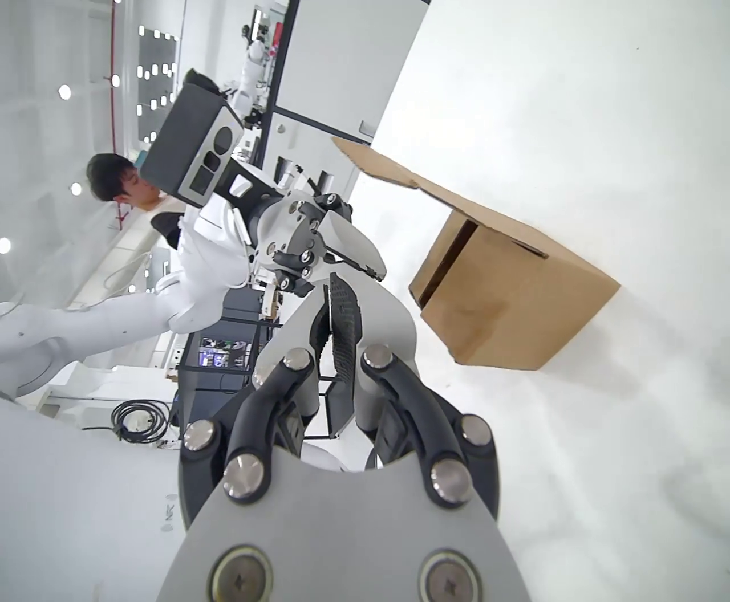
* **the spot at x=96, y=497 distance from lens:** 27 cm
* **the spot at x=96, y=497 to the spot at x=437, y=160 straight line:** 56 cm
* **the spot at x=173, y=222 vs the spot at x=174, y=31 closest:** The spot at x=173, y=222
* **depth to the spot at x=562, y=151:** 20 cm
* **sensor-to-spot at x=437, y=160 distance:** 35 cm
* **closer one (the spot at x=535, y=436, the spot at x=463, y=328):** The spot at x=463, y=328
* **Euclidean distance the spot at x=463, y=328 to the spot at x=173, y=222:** 125 cm
